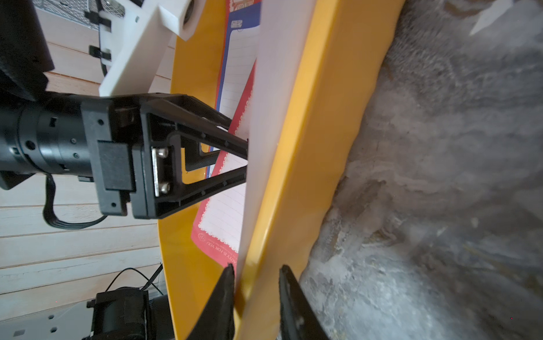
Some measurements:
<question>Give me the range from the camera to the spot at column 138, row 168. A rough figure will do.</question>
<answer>From the lens, the spot at column 138, row 168 is about 10 centimetres away.</answer>
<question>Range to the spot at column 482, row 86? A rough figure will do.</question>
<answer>The photo places the spot at column 482, row 86 at a depth of 8 centimetres.</answer>
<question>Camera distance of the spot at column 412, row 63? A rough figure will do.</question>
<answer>Along the camera's viewing axis, the spot at column 412, row 63 is 10 centimetres out.</answer>
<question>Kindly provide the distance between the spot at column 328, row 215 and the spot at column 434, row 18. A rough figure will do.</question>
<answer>As the crow flies, the spot at column 328, row 215 to the spot at column 434, row 18 is 11 centimetres.</answer>
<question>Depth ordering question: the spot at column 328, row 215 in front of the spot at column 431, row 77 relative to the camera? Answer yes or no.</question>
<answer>No</answer>
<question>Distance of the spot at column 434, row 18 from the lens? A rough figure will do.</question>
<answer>The spot at column 434, row 18 appears at a camera distance of 10 centimetres.</answer>
